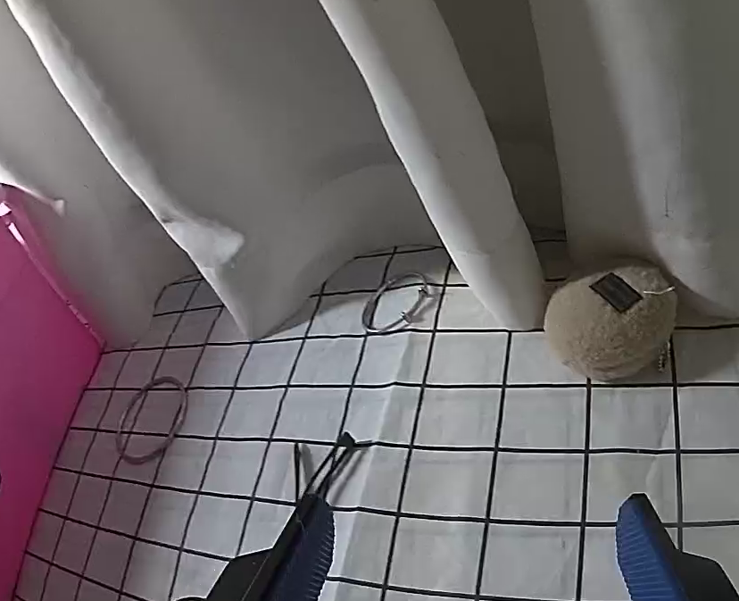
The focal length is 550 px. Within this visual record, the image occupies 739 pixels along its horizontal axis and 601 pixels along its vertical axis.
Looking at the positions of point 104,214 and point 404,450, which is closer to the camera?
point 404,450

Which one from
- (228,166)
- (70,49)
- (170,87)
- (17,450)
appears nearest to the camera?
(70,49)

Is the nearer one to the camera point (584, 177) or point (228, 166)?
point (584, 177)

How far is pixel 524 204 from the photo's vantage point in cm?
35.4

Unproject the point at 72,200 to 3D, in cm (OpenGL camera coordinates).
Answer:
(-23.0, 8.2, -37.5)

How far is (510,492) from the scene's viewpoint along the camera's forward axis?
9.88 inches

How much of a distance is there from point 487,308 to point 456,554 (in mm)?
152

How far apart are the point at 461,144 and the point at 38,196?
0.324 metres

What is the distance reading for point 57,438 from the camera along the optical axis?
0.410 metres

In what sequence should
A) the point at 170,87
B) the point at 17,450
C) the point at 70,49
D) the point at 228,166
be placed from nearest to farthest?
the point at 70,49, the point at 170,87, the point at 228,166, the point at 17,450

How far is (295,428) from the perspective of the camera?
1.073ft

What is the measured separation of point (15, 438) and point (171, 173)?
250mm

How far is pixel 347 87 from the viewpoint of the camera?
1.019ft

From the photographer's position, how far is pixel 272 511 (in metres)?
0.295

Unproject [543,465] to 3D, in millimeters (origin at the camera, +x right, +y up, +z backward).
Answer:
(85, -81, -254)

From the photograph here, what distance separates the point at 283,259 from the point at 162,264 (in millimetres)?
180

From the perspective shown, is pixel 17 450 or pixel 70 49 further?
pixel 17 450

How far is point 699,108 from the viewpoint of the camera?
179mm

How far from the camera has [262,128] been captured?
1.075ft

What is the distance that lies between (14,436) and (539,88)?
1.453ft

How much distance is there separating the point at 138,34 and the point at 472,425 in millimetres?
282

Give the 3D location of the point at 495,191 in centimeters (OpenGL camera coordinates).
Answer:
(5.8, 5.2, -25.2)

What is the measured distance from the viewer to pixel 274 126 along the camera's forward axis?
33.1 centimetres
